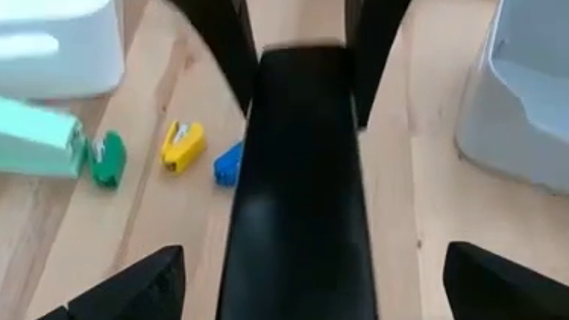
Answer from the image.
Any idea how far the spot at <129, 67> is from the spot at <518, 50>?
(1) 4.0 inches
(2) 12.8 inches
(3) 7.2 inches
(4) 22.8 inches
2
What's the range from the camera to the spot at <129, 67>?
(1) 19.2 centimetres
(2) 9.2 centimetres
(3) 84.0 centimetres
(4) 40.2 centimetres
4
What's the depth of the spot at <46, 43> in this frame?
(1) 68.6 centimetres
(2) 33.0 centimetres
2
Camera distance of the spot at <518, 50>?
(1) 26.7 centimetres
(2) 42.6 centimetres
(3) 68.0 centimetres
2
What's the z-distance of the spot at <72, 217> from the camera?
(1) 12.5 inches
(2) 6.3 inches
1
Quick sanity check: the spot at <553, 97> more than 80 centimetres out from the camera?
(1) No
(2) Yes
1
